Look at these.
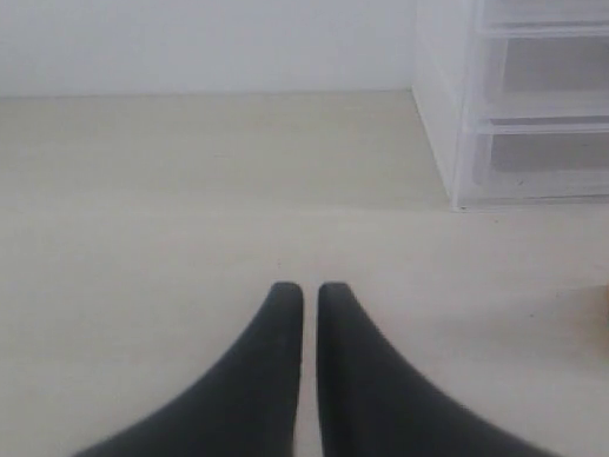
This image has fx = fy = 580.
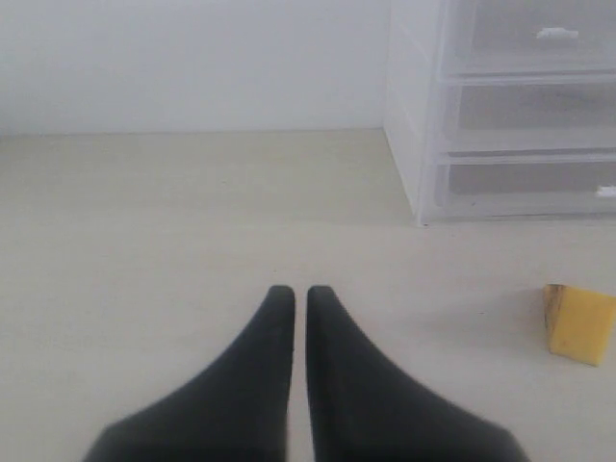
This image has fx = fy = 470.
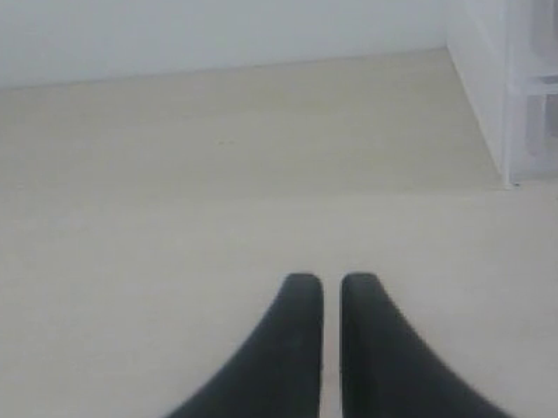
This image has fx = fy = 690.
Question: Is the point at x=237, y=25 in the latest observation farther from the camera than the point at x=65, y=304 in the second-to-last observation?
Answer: yes

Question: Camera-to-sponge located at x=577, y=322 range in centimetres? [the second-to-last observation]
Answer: 32.6

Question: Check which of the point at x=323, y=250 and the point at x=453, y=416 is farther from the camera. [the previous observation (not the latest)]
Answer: point at x=323, y=250

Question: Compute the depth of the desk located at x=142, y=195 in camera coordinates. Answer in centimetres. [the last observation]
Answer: 52.2

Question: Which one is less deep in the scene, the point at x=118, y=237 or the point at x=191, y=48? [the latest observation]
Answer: point at x=118, y=237

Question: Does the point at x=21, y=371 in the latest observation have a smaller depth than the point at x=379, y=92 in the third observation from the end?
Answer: yes

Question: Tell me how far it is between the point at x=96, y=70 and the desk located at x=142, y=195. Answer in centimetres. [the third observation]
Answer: 24.5

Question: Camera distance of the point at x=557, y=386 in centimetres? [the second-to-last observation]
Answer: 31.6

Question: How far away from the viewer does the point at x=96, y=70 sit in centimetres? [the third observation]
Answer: 71.3

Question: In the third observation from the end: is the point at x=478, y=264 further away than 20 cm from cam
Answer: yes

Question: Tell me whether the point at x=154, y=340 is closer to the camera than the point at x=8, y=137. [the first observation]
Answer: yes

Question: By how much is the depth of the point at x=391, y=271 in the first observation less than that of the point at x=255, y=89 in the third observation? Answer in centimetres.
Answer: 23.4

